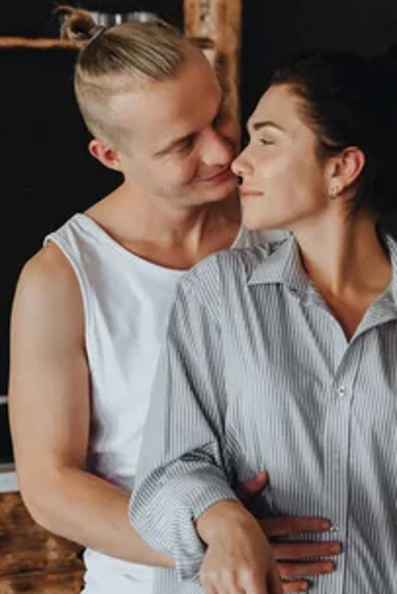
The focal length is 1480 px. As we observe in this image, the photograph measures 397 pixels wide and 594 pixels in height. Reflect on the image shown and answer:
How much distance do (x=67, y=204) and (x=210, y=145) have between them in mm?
1413

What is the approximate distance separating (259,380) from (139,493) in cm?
19

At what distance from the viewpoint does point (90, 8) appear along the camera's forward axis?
11.3 feet

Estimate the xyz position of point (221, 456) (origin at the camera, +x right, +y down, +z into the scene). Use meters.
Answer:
(0.03, 0.19, 1.73)

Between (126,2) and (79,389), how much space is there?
161cm

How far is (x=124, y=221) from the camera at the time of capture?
2.21 m

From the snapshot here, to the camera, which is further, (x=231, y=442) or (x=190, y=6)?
(x=190, y=6)

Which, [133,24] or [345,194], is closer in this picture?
[345,194]

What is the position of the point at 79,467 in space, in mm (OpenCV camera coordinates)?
(-166, 238, 2057)

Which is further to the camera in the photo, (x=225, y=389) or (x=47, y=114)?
(x=47, y=114)

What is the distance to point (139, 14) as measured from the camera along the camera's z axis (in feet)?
10.7

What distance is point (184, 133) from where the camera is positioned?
2.10m

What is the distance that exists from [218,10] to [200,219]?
1233 millimetres

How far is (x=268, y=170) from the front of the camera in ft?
5.84

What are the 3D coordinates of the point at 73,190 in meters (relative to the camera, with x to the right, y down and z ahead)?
(-0.29, -0.25, 3.48)

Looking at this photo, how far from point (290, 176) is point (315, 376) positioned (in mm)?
242

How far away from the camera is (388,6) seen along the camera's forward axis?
3.78 meters

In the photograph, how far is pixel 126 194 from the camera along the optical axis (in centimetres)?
222

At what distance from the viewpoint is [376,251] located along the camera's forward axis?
1.85 m

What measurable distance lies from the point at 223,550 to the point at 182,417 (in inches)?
8.9

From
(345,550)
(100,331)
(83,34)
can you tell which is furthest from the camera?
(83,34)

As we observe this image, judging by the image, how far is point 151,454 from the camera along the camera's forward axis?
1.73 m

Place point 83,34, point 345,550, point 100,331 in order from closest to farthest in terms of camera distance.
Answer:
point 345,550 < point 100,331 < point 83,34
